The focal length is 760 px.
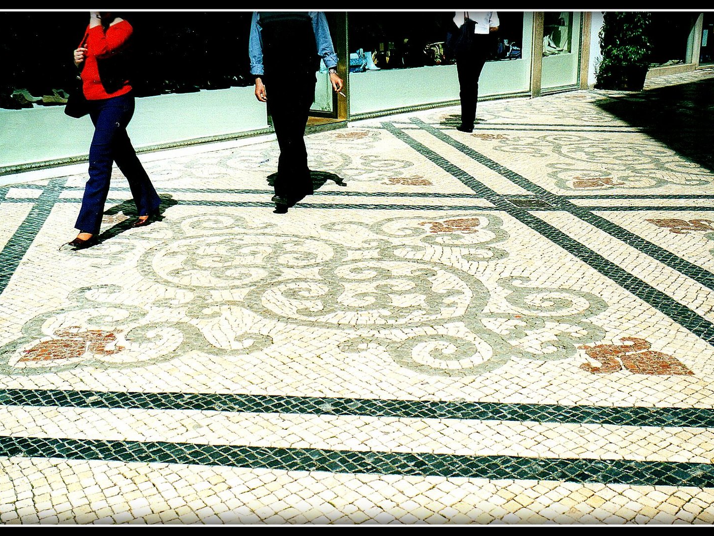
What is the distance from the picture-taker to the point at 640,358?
2.48m

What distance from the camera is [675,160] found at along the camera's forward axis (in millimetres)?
5639

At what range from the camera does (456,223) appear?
4014 mm

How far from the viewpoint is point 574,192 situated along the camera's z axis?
4.72m

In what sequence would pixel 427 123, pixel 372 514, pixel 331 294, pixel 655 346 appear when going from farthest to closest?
pixel 427 123 > pixel 331 294 > pixel 655 346 > pixel 372 514

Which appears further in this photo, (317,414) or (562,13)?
(562,13)

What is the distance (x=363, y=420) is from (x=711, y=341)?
1316mm

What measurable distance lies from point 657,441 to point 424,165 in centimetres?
368

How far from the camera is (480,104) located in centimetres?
886

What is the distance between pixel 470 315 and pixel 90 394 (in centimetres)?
135

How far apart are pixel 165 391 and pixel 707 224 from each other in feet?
9.87

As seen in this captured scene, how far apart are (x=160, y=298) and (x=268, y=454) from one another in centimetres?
121

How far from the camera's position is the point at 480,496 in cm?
179

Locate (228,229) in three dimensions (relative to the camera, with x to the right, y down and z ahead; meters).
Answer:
(-0.65, -0.20, 3.87)

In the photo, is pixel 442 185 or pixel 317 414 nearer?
pixel 317 414

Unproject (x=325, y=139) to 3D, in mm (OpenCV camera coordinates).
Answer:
(-271, -1088, 6445)

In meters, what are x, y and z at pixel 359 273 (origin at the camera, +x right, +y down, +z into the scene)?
(0.01, 0.02, 3.26)

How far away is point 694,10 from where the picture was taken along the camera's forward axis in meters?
2.56

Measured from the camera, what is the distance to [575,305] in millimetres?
2913

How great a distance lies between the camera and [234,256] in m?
3.47

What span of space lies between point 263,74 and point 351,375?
2.28 metres

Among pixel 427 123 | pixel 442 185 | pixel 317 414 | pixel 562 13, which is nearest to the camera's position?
pixel 317 414

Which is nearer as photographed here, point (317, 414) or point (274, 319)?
point (317, 414)
